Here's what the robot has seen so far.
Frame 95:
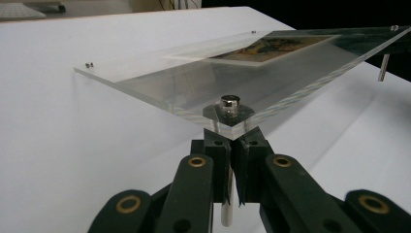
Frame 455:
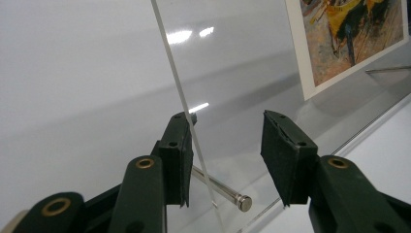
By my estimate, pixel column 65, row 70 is 0.203 metres from the camera.
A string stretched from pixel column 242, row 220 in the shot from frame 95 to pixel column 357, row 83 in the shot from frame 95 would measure 0.326 metres.
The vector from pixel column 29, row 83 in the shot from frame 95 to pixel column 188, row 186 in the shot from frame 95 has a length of 0.249 metres.
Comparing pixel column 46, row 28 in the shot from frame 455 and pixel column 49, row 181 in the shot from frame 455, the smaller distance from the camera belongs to pixel column 49, row 181 in the shot from frame 455.
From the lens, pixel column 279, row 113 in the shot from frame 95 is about 0.252 metres away.
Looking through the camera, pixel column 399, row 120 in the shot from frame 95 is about 0.284 metres away.
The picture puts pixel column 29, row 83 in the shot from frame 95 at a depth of 0.222 metres.
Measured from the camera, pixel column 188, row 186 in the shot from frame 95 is 0.061 metres away.
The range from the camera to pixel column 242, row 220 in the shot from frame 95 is 0.152 metres.
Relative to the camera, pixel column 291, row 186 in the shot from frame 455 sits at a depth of 0.076 metres.
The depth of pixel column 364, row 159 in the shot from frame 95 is 0.218 metres.
